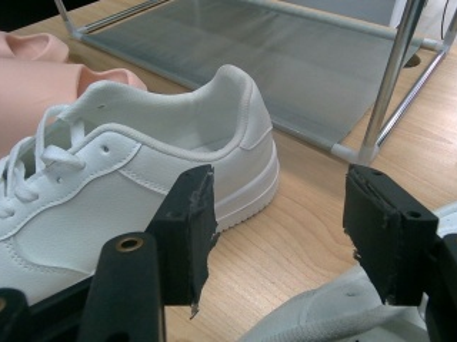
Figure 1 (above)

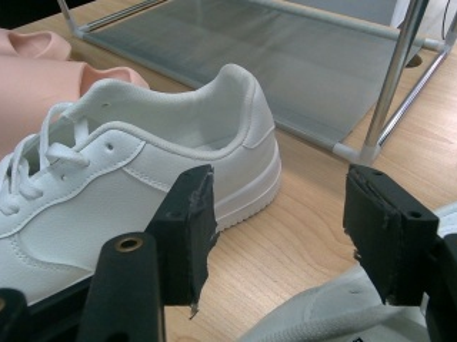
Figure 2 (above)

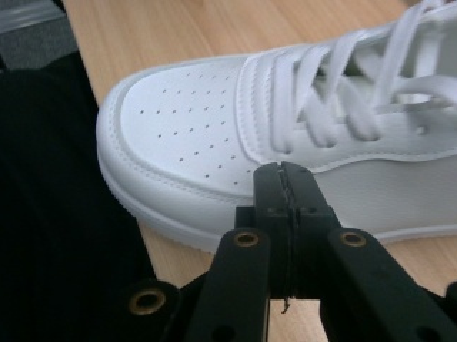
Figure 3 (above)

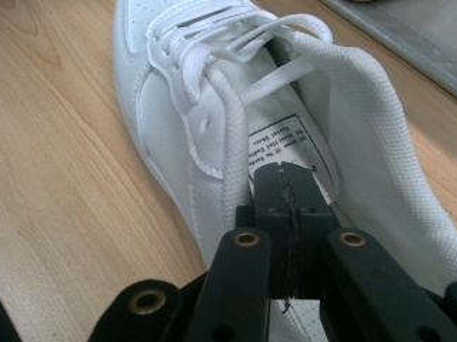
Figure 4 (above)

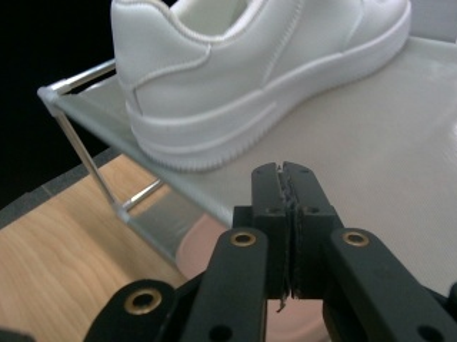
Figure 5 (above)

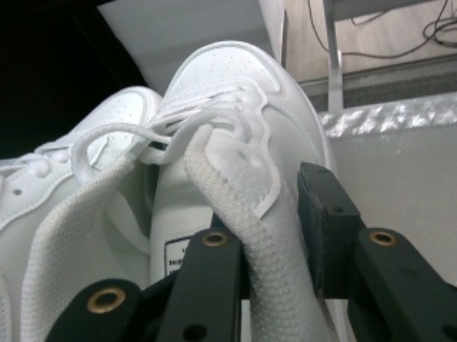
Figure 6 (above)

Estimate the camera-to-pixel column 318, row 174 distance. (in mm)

~93 mm

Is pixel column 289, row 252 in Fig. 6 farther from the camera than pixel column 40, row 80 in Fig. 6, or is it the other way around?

Pixel column 40, row 80 in Fig. 6

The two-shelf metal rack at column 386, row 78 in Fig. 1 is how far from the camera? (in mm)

~203 mm

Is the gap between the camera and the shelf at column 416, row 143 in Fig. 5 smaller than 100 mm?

Nope

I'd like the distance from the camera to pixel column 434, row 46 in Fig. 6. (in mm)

~1450 mm

